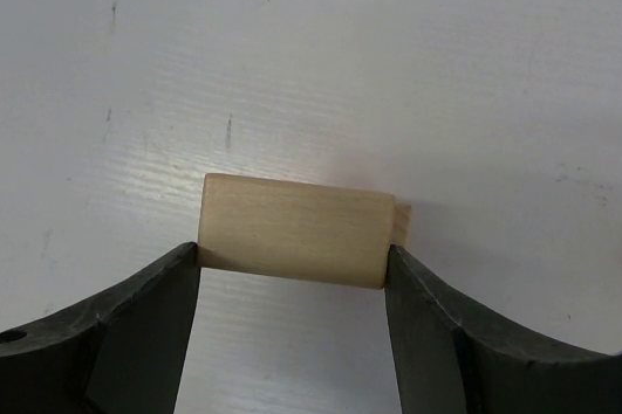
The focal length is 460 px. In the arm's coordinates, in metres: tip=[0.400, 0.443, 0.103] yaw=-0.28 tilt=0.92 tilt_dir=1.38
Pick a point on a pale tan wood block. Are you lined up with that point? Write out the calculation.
Pale tan wood block: at (296, 230)
Where the gripper would land if lowered straight down: (291, 256)
Gap right in the picture ≈ 0.003 m
Gap up in the picture ≈ 0.008 m
Picture right, in the arm's axes = (cos(yaw), sin(yaw)) = (cos(-0.28), sin(-0.28)) = (0.961, -0.276)
Picture up, in the arm's axes = (-sin(yaw), cos(yaw)) = (0.276, 0.961)
Move = gap right · picture right + gap up · picture up = 0.003 · (0.961, -0.276) + 0.008 · (0.276, 0.961) = (0.005, 0.007) m
Target = tip + move = (0.400, 0.443) + (0.005, 0.007) = (0.405, 0.450) m
Length of the move = √(0.005² + 0.007²) = 0.009 m
Lined up (within 0.02 m)? 0.009 < 0.02, so yes
